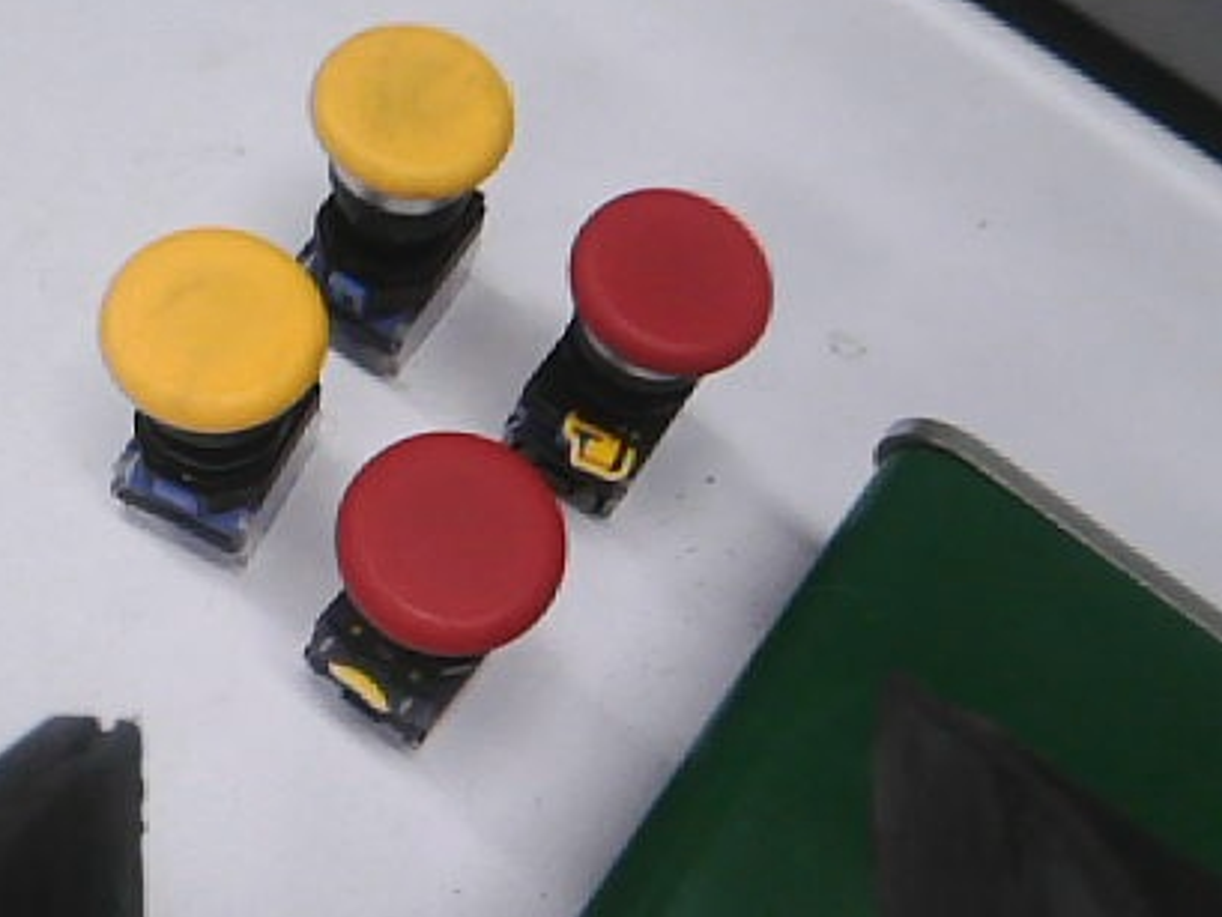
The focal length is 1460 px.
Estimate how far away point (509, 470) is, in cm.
24.3
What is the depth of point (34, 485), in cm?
30.5
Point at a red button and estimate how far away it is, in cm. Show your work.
Pixel: (452, 536)
Edges: (339, 545), (563, 545)
Span in the image = 563 - 339 = 224 px
Actual span: about 3.7 cm
Depth = focal length * actual span / span in the image = 1460 * 3.7 / 224 = 24.1 cm
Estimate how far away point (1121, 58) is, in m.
0.398
